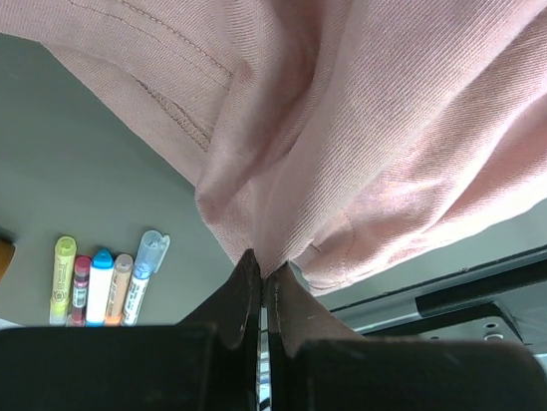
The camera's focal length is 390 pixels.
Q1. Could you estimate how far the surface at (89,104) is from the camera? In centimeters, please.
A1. around 15.2 cm

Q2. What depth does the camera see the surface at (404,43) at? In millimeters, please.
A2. around 93 mm

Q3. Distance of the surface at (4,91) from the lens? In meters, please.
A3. around 0.148 m

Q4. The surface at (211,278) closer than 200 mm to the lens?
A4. no

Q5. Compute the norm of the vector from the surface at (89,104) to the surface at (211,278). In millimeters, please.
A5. around 141 mm

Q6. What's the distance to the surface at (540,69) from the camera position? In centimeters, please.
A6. around 11.4 cm

